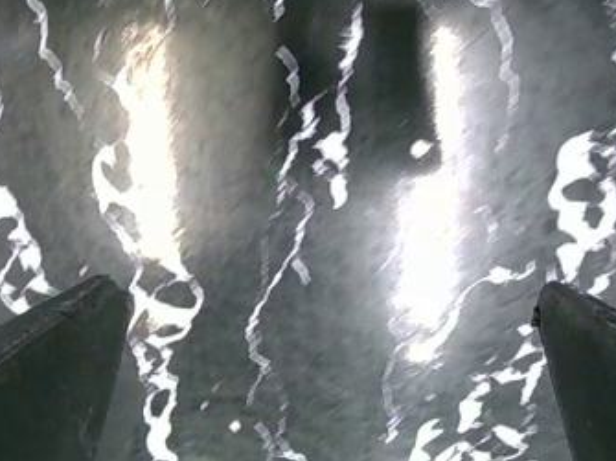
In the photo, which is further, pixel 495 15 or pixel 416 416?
pixel 416 416

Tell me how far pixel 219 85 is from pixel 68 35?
0.053 m

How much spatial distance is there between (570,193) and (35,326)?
20.0 cm

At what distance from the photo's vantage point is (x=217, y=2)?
238 millimetres

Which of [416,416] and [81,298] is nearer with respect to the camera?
[81,298]

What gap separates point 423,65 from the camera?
24.3cm

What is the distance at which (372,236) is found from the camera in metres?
0.263

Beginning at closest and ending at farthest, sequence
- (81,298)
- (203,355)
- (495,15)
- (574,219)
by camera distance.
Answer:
(81,298) → (495,15) → (574,219) → (203,355)

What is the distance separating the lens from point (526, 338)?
275 millimetres

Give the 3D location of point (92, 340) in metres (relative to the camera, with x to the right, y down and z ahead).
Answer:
(-0.039, 0.020, 0.131)

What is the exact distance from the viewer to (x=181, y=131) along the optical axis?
0.829 feet

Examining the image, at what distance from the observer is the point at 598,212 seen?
258 mm

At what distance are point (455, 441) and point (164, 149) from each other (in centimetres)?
16.3

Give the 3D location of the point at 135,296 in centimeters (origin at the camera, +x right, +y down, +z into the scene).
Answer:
(-6.4, 2.5, 27.3)

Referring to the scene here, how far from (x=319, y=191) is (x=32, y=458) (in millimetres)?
164

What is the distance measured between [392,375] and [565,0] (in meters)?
0.152

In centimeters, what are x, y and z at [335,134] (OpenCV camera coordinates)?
(1.0, -3.4, 25.2)

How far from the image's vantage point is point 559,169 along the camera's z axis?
253 millimetres

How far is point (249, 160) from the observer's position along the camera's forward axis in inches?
10.06

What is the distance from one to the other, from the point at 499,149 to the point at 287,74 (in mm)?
79

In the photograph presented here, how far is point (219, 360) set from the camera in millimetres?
282

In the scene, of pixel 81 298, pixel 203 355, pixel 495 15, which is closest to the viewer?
pixel 81 298

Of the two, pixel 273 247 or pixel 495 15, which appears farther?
pixel 273 247
